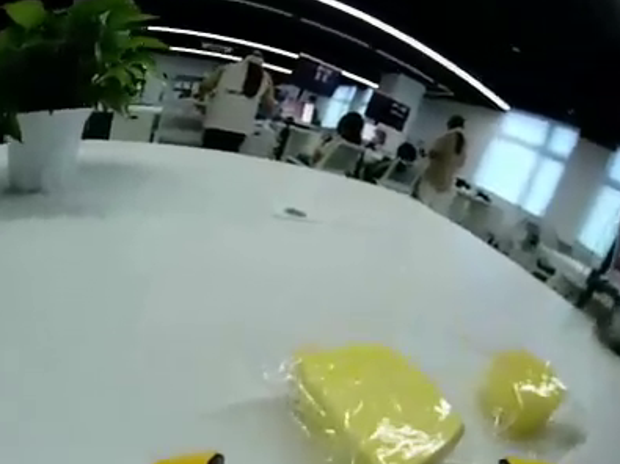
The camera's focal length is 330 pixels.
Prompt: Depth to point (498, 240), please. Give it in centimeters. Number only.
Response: 405.5

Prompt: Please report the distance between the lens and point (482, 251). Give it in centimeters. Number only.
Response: 81.7

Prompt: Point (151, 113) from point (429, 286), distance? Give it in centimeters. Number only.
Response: 291.2

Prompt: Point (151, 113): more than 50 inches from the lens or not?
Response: yes

